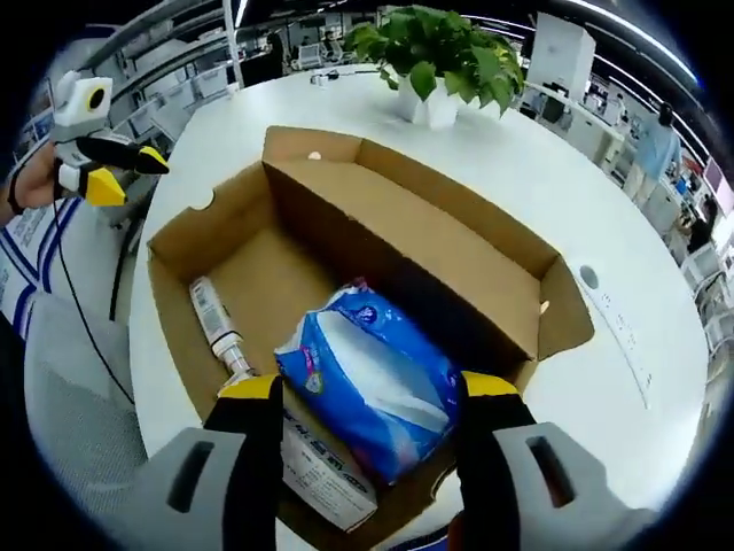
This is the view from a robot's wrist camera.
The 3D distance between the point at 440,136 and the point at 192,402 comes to 555 millimetres.
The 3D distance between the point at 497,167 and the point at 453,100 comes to 188 millimetres.
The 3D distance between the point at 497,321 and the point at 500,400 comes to 60 millimetres.
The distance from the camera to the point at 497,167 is 374 millimetres.
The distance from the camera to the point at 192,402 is 89 millimetres.
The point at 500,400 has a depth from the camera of 70 millimetres.
